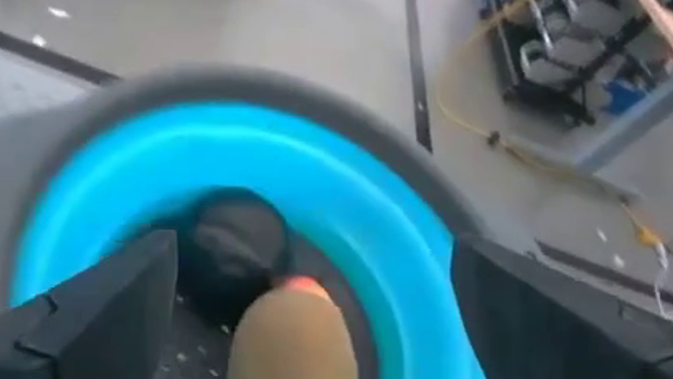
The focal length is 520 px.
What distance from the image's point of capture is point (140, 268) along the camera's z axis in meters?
0.082

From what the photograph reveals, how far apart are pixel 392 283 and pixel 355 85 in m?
2.043

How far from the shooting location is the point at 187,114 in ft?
0.724

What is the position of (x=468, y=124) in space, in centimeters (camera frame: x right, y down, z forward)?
(59.4, -30.1, 245.5)

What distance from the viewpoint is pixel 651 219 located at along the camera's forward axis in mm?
2592

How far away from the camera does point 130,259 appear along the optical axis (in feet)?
0.282

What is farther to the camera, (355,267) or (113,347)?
(355,267)

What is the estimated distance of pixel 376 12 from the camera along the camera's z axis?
2726mm

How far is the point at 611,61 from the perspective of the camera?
2.628 meters

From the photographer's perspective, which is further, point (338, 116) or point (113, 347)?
point (338, 116)

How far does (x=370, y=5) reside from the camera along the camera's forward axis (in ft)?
8.974

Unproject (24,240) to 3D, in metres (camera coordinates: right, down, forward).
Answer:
(-0.097, 0.016, 0.153)

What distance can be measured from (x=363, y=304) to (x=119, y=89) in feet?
0.518

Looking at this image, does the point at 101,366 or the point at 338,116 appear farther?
the point at 338,116

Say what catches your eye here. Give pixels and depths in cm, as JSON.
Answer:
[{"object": "blue bowl", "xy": [248, 175], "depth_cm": 24.5}, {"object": "small black ball", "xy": [235, 240], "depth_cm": 22.9}, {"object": "olive-brown fruit", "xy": [291, 342], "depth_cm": 20.2}]

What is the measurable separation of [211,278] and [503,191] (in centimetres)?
215.9

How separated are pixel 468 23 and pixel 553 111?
74.4cm

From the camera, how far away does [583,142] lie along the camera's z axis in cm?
281.0
